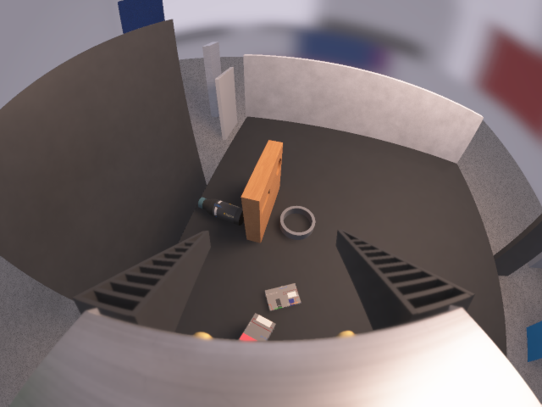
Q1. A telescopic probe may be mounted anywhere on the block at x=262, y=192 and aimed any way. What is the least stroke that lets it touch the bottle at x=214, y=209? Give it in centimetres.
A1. 2.4

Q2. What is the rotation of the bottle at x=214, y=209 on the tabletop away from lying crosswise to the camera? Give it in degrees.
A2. 21

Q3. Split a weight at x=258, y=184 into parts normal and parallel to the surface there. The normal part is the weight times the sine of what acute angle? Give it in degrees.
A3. 90

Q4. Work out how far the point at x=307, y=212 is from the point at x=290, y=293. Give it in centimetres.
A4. 22.2

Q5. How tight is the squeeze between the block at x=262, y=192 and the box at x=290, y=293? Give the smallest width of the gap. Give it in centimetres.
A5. 12.5

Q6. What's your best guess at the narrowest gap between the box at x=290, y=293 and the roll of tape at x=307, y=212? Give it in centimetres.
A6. 11.9

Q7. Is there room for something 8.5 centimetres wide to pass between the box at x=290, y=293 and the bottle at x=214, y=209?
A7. Yes

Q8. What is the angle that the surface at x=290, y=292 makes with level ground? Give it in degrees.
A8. 0

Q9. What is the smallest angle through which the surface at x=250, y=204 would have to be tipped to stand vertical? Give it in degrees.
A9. 0

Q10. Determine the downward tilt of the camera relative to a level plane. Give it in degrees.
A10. 52

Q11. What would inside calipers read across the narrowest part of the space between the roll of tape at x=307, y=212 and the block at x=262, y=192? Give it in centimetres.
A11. 3.1

